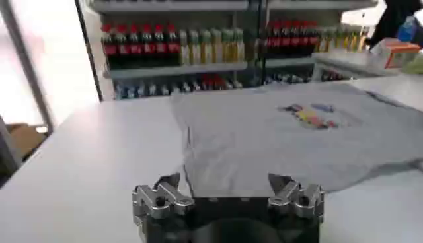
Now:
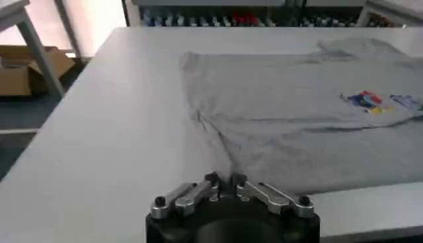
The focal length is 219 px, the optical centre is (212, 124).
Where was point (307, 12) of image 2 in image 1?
[268, 71]
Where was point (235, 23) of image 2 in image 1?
[205, 86]
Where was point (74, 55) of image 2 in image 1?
[45, 129]
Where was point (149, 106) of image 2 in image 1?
[104, 188]
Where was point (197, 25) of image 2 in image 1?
[169, 91]
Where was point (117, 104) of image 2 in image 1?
[66, 190]
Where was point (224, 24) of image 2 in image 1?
[194, 88]
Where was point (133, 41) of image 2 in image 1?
[97, 115]
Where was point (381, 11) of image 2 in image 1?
[330, 66]
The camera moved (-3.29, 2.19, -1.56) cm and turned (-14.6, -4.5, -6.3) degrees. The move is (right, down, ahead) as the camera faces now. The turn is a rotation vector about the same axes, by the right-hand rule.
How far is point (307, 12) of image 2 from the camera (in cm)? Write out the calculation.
In image 1: (268, 71)
Lens distortion: small
Corrected for the turn = (268, 71) rotated by (14.6, 4.5, 6.3) degrees = (303, 13)
Disparity in x = 303 − 307 = -4 px, too small to triangulate
Depth ≈ 151.6 cm
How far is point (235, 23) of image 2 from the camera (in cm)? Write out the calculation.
In image 1: (205, 86)
Lens distortion: small
Corrected for the turn = (205, 86) rotated by (14.6, 4.5, 6.3) degrees = (230, 25)
Disparity in x = 230 − 235 = -5 px, too small to triangulate
Depth ≈ 135.6 cm
